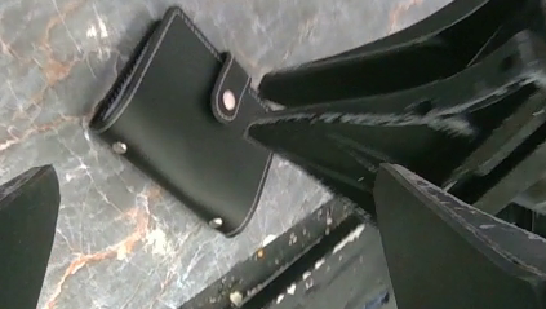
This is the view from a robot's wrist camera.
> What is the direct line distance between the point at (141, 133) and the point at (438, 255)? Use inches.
6.8 in
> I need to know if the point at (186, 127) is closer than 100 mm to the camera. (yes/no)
no
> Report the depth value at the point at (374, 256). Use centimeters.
44.7 cm
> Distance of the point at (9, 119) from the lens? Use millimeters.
223 mm
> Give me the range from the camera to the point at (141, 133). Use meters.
0.257 m
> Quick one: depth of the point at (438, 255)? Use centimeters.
11.3 cm
